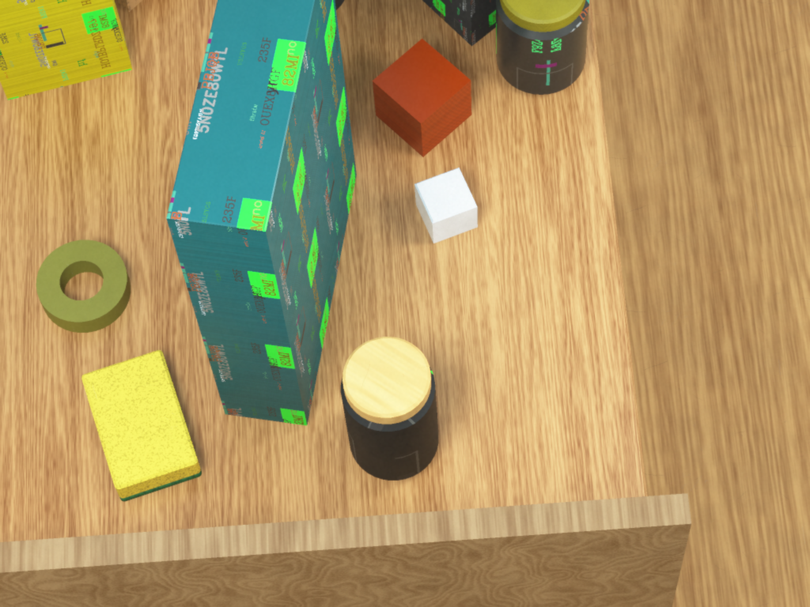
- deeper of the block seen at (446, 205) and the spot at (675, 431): The spot at (675, 431).
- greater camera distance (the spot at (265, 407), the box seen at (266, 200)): The spot at (265, 407).
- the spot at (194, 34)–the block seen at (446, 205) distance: 0.26 m.
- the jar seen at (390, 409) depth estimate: 1.45 m.
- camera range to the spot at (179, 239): 1.33 m.
